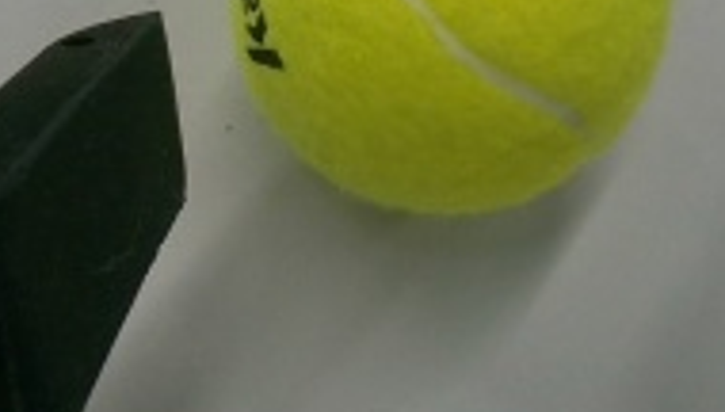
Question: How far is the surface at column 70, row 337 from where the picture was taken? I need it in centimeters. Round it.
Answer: Approx. 8 centimeters.

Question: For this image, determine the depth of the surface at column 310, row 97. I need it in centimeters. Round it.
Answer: Approx. 11 centimeters.

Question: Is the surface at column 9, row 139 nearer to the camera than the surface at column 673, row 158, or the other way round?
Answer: The surface at column 9, row 139.

